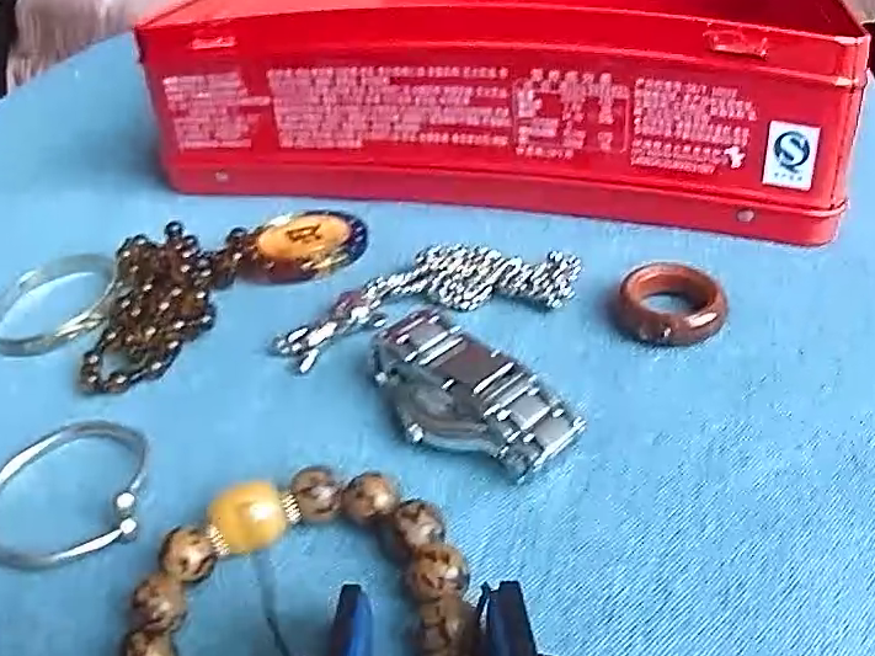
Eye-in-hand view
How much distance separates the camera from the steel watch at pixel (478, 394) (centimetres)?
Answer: 15.4 cm
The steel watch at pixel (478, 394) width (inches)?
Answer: 1.0 in
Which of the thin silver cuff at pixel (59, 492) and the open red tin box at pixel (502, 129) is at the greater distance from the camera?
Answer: the open red tin box
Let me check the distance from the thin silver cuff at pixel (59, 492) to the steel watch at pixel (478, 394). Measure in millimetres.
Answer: 99 mm
